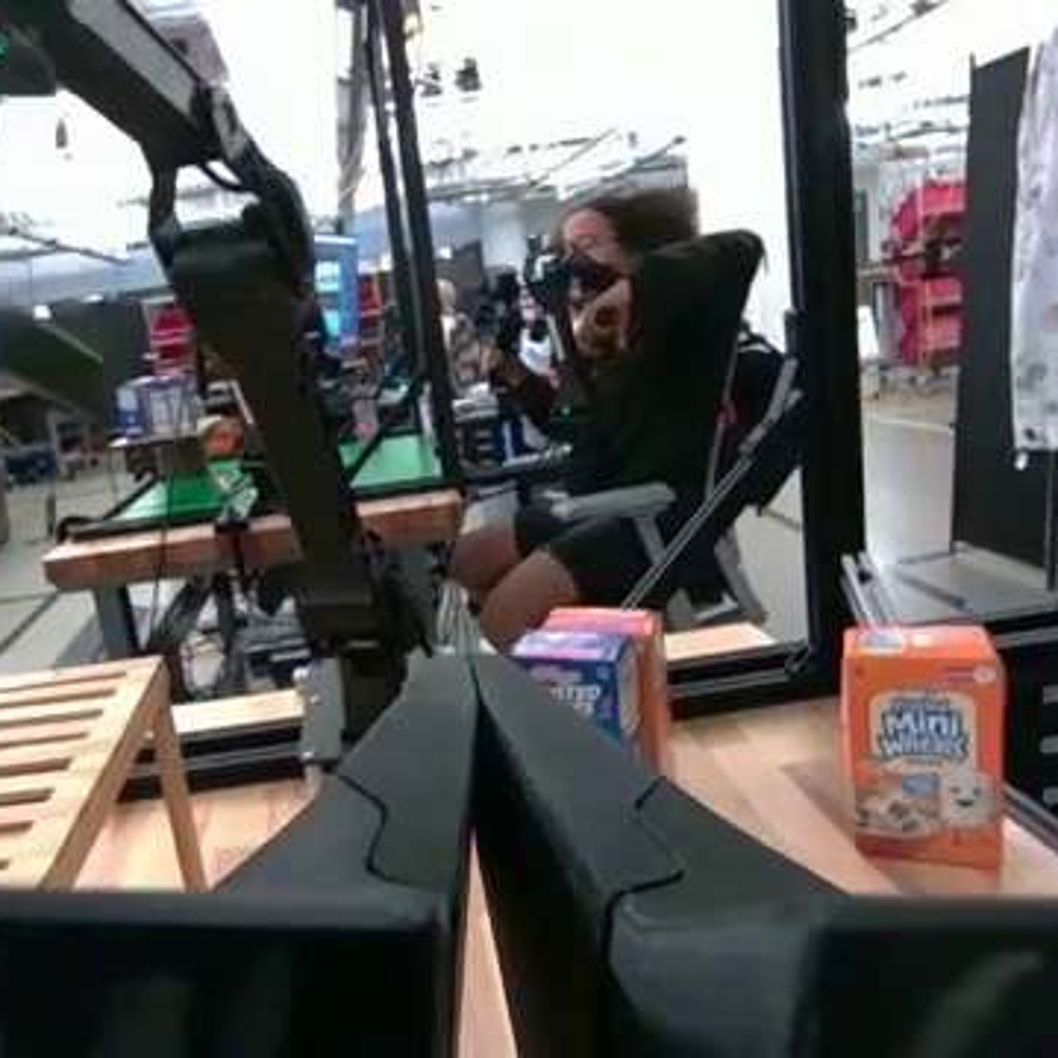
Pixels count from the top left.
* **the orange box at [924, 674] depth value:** 20.1 inches
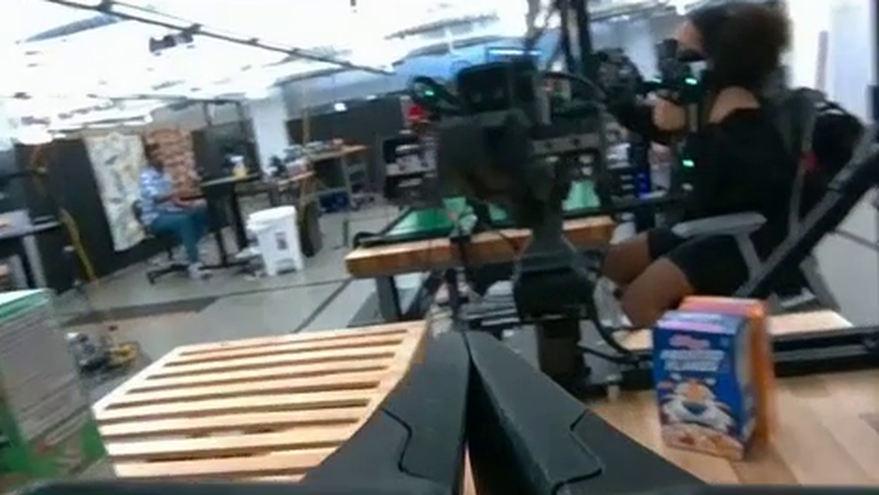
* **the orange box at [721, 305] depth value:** 22.2 inches
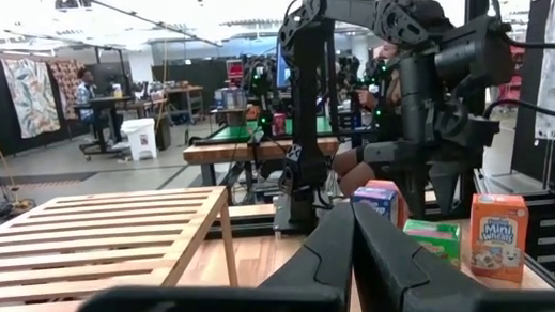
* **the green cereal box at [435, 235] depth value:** 18.5 inches
